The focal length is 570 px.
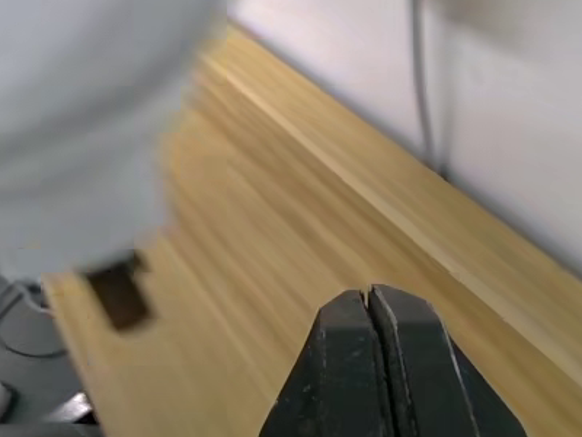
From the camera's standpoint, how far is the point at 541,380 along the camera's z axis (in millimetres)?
313

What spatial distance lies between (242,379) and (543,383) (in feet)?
0.59

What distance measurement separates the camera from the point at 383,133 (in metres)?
0.52

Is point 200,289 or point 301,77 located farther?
point 301,77

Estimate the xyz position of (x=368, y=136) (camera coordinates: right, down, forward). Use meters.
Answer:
(0.066, -0.069, 0.483)

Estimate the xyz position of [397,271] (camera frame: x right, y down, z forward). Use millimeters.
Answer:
(73, 37, 387)

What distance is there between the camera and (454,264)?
381 mm

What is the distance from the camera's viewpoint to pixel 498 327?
0.34 metres

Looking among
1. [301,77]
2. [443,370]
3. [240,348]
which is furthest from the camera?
[301,77]

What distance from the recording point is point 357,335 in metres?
0.08

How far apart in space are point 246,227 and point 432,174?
15.0 cm

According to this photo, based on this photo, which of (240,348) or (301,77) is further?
(301,77)

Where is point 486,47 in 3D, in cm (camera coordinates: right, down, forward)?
(12.1, -10.5, 35.0)

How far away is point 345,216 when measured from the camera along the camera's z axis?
0.43 metres

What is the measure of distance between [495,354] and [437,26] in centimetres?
21.2

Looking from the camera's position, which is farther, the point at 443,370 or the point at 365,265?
the point at 365,265

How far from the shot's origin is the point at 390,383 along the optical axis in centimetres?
6.9

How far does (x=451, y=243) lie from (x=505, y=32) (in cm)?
14.1

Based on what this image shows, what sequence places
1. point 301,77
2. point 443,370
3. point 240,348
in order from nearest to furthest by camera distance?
point 443,370 → point 240,348 → point 301,77

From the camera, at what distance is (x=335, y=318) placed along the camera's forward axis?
0.271 ft

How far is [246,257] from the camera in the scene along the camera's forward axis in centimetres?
42.7

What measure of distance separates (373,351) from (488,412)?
1.6 centimetres

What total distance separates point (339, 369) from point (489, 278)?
0.32 metres
